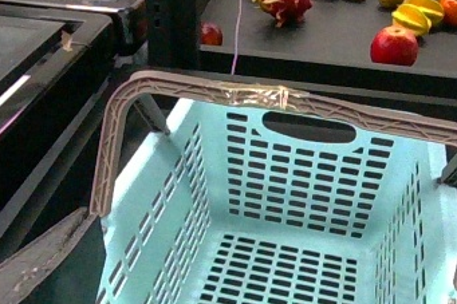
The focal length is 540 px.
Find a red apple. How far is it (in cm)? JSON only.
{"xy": [393, 44], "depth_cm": 110.7}
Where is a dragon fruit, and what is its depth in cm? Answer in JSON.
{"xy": [286, 0], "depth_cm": 125.2}
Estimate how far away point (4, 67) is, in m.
0.722
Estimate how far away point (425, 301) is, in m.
0.440
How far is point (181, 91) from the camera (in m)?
0.398
